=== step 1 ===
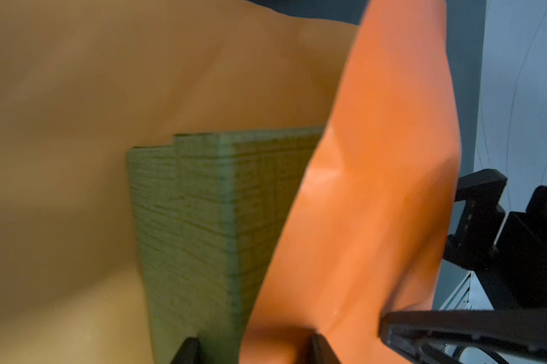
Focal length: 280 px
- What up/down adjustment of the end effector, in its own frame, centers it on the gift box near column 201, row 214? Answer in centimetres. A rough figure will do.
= up 5
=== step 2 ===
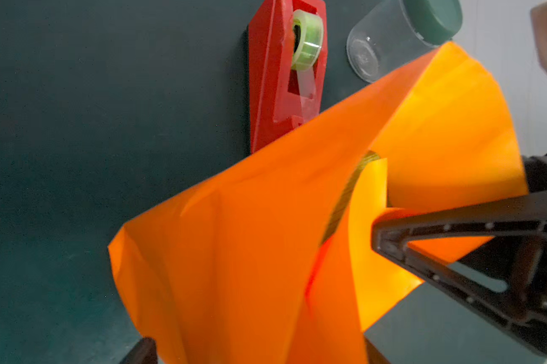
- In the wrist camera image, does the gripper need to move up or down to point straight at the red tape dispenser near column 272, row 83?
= up
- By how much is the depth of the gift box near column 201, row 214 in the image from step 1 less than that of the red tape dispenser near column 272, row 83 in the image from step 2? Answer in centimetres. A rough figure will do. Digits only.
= 19
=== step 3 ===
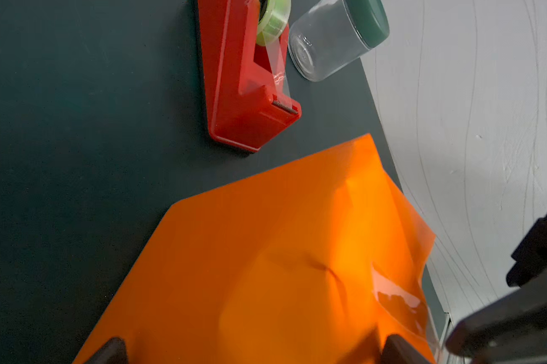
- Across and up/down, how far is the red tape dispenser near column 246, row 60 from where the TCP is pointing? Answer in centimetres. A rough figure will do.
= left 0, then up 8
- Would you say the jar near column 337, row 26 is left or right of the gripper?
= right
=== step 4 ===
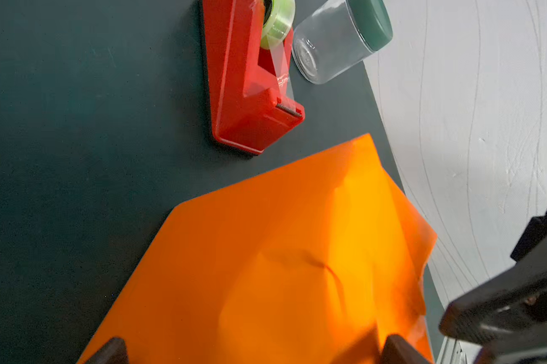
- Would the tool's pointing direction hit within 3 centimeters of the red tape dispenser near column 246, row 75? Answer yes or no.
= no
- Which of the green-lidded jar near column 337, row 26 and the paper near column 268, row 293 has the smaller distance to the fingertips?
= paper
